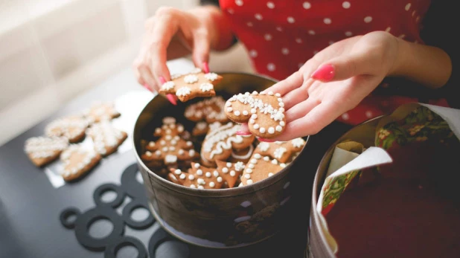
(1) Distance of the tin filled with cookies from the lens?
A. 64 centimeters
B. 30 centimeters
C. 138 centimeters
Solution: A
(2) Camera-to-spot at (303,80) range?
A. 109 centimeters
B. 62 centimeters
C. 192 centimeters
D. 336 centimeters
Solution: B
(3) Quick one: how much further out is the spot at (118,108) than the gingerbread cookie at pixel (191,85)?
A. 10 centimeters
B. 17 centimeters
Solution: B
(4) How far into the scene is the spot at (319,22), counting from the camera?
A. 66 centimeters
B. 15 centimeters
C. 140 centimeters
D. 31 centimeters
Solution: A
